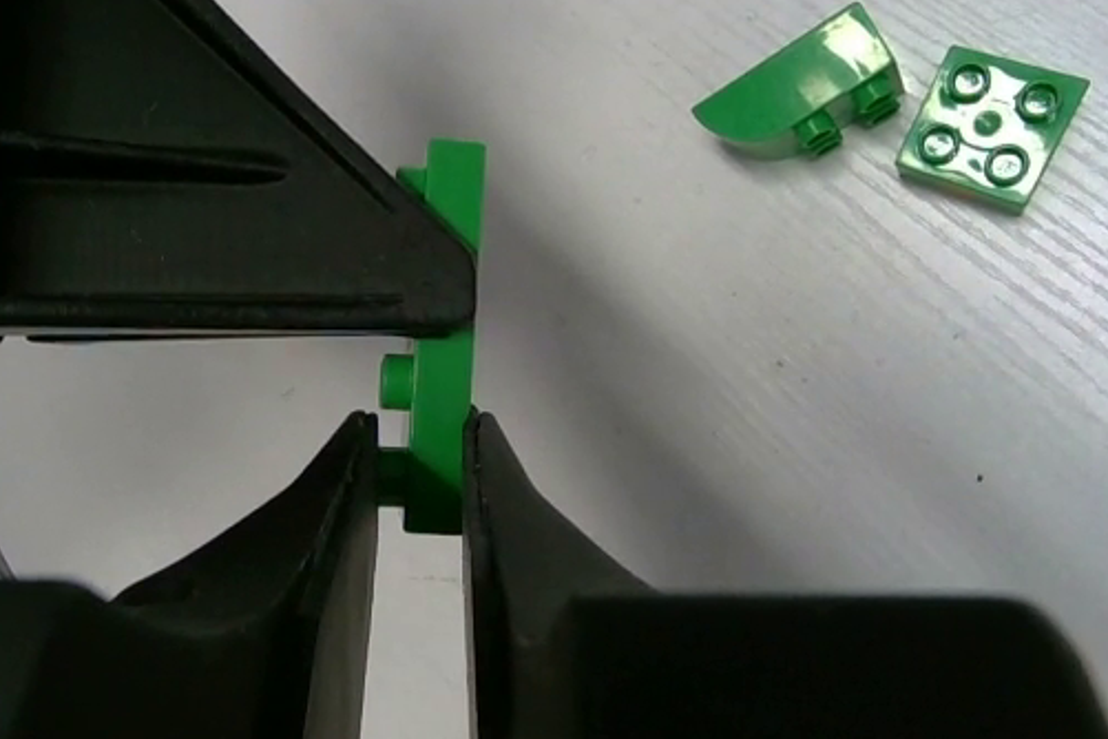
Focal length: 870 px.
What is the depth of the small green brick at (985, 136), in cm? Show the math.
Actual size ~ 3.2 cm
Edges: (959, 191), (1021, 63)
Apparent size = sqrt((1021 - 959)**2 + (191 - 63)**2) = 142 px
Distance = focal length * actual size / apparent size = 870 * 3.2 / 142 = 19.6 cm
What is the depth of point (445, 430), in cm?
13.7
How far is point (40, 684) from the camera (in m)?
0.032
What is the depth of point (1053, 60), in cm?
21.7
